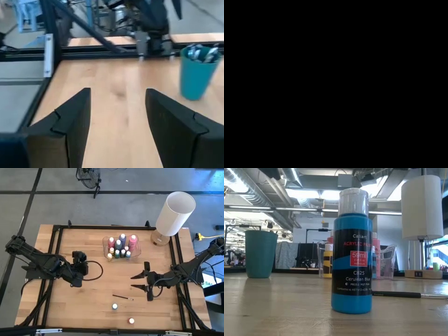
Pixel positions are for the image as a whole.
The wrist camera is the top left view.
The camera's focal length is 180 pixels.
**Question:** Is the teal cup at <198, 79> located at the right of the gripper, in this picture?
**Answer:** yes

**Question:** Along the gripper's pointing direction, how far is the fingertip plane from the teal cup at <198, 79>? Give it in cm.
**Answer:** ~29.5 centimetres

